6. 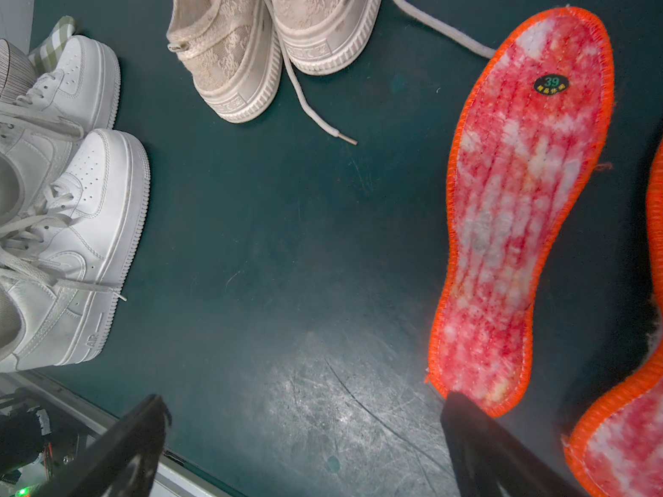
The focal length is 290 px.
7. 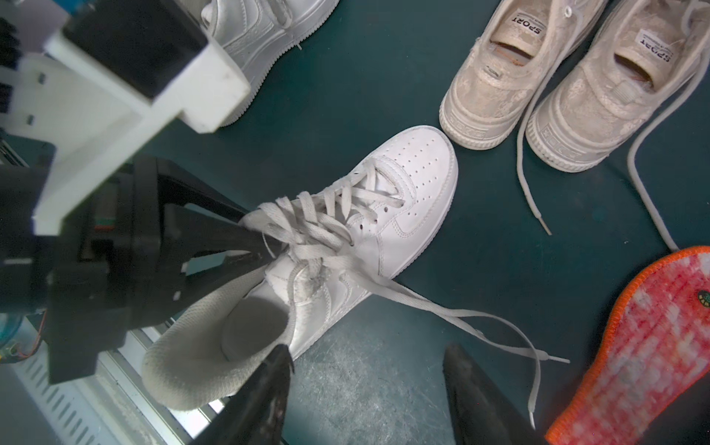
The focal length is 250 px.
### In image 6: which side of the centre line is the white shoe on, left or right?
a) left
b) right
a

